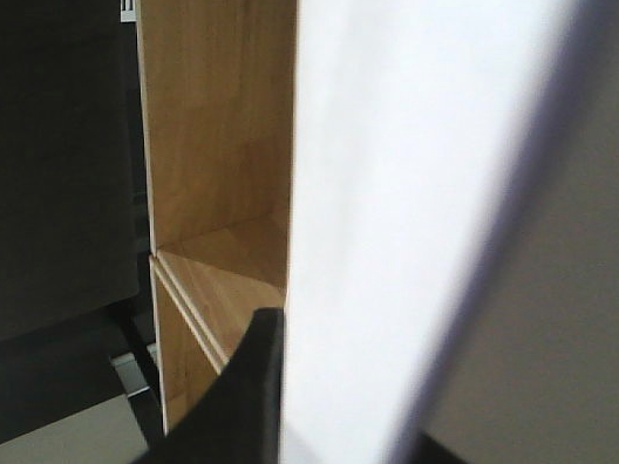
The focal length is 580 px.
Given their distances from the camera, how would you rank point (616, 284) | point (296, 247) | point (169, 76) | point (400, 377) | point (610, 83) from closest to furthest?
point (400, 377), point (296, 247), point (610, 83), point (616, 284), point (169, 76)

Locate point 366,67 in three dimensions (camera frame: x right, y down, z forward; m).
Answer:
(0.006, -0.018, 0.061)

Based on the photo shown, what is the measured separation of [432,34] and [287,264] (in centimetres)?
59.3

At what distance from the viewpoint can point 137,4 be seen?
0.507 meters

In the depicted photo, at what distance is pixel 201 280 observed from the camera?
0.643 m

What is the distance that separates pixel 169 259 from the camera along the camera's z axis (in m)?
0.702

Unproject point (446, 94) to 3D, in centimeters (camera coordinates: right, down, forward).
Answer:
(1.2, -1.2, 5.0)

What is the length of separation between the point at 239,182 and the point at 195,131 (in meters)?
0.089

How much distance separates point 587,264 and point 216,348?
35.5 cm

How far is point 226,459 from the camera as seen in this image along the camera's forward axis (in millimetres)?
72

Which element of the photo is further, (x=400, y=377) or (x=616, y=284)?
(x=616, y=284)

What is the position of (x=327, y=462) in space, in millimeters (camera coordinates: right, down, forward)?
(2, 31, 81)

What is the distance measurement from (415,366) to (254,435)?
28 mm

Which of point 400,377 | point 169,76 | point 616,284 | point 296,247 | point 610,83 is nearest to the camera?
point 400,377

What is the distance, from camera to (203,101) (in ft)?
1.947

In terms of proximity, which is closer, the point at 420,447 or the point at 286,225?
the point at 420,447

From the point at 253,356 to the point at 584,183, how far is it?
167 mm

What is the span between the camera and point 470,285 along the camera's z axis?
0.063 meters

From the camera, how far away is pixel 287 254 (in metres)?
0.655

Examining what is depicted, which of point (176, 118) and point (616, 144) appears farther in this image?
point (176, 118)

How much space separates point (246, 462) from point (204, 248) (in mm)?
641

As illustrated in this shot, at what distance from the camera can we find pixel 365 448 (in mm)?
72

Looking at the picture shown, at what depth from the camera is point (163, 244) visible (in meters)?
0.724
